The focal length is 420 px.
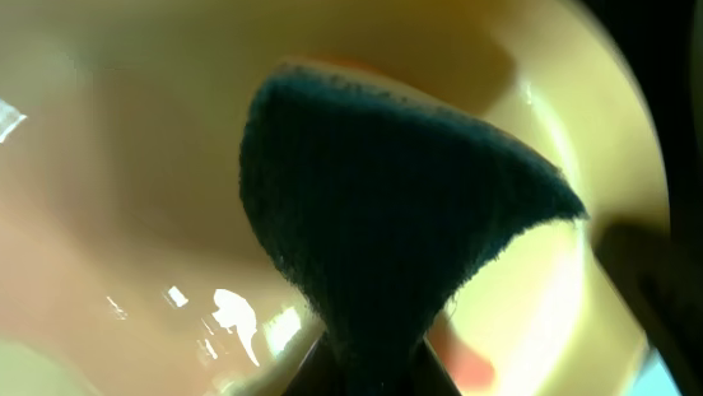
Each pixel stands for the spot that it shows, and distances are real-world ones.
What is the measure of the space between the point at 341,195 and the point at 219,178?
4.1 cm

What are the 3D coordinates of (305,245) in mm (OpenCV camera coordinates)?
(-8, 9, 76)

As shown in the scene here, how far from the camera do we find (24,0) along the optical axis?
3.10 inches

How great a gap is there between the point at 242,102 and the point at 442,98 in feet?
0.158

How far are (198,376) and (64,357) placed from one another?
0.108 feet

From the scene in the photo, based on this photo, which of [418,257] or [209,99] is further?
[209,99]

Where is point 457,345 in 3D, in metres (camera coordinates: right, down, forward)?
(0.032, 0.045, 0.124)

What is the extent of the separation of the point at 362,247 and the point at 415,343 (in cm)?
2.1

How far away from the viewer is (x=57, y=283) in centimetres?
10.4

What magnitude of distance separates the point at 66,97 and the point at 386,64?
7.0 cm

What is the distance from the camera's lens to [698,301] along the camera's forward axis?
9.2cm

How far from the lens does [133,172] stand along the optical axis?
0.099 metres

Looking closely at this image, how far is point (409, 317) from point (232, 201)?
2.08 inches

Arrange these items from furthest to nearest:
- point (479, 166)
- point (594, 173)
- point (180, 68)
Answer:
1. point (594, 173)
2. point (180, 68)
3. point (479, 166)

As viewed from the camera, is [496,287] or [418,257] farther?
[496,287]

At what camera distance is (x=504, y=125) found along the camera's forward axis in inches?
4.20

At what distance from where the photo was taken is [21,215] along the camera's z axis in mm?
97

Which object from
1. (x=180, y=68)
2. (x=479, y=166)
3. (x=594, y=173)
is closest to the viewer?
(x=479, y=166)

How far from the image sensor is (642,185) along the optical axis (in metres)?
0.111

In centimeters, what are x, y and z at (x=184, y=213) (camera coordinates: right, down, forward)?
(-4.1, 0.4, 10.4)

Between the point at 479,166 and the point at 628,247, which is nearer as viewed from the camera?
the point at 479,166

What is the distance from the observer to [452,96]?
102 millimetres

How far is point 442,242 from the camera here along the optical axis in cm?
7.3
